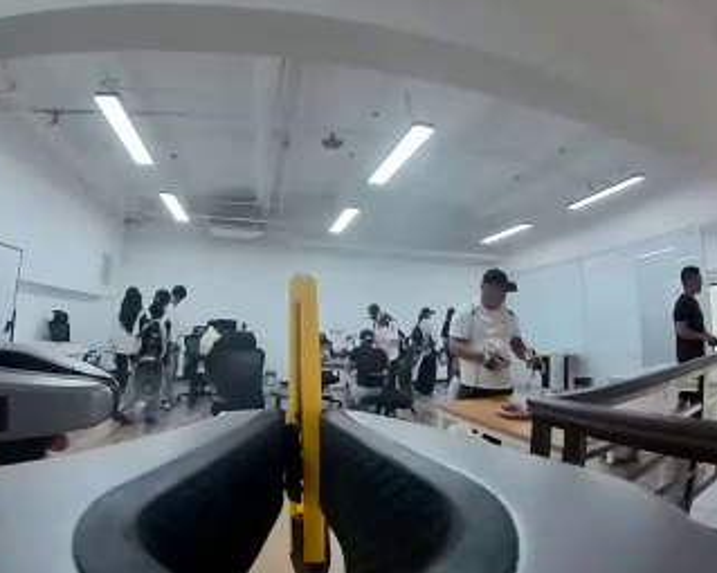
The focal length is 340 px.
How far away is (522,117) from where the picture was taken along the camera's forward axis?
11.648 ft

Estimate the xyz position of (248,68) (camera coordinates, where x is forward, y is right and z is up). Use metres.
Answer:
(2.493, -0.924, 1.908)

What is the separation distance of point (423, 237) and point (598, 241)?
2753 mm

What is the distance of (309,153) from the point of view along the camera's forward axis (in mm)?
4170

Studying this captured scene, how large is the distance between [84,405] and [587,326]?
5970 mm

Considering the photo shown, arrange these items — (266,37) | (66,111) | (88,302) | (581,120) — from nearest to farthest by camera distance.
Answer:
(266,37) → (581,120) → (66,111) → (88,302)

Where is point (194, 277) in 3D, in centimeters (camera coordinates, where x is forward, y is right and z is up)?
(504.2, -261.2, 9.8)

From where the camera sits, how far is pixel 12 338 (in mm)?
2178

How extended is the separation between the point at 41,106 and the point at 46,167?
957mm

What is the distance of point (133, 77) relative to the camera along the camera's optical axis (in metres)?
2.32

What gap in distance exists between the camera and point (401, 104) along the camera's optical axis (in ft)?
11.24

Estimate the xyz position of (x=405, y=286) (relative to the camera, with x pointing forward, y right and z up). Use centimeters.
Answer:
(585.3, 80.4, -0.8)

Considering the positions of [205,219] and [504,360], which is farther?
[205,219]

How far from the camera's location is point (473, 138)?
4030mm

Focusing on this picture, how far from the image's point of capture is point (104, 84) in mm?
2300

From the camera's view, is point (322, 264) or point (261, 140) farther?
point (322, 264)

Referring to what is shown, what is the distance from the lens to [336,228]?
519.6 centimetres

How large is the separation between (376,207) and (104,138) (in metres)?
4.17

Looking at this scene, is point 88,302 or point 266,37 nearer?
point 266,37

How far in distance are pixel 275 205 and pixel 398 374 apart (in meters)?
3.12

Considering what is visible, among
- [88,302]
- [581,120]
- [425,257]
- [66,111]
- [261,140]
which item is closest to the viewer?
[581,120]

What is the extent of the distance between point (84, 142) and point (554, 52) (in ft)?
15.39

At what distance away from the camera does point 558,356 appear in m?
5.36
